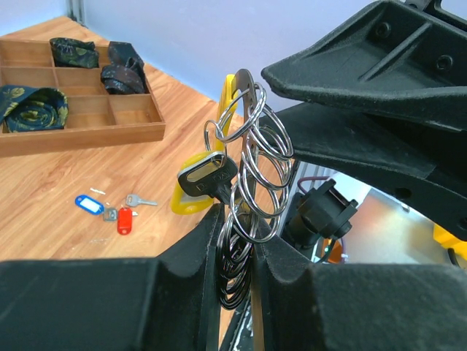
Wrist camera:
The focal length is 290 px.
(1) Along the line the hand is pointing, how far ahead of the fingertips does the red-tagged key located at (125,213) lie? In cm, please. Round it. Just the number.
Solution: 17
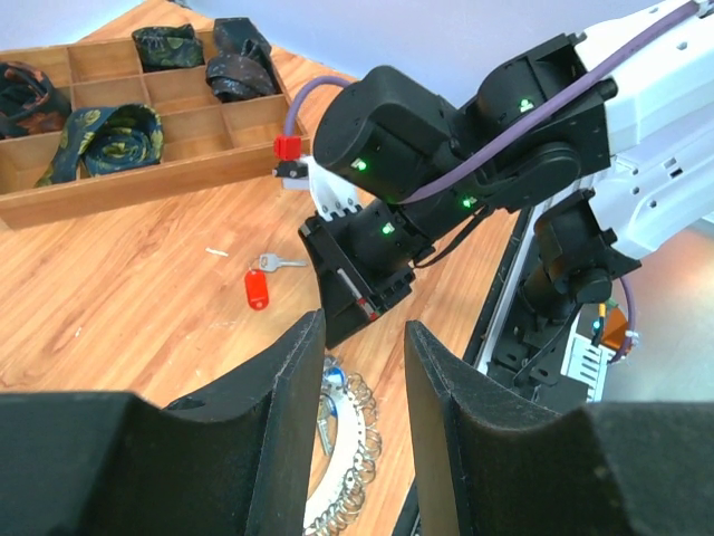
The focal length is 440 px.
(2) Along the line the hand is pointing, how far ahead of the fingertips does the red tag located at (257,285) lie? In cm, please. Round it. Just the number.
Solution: 21
